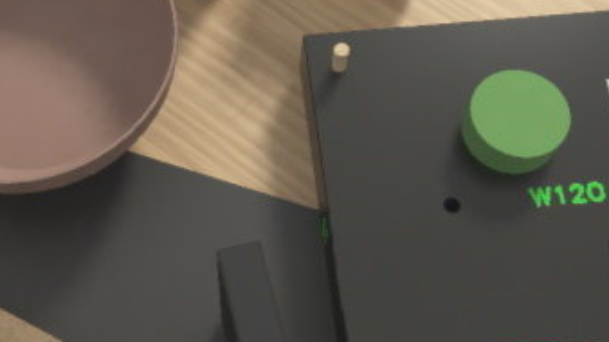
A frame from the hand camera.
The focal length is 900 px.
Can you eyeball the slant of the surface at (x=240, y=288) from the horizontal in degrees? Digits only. 1
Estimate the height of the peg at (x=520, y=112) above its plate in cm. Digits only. 1.2
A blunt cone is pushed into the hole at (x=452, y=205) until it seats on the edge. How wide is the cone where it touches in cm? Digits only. 0.5
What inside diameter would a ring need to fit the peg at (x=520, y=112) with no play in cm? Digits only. 3.1
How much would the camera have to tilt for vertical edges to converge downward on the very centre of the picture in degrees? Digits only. 25
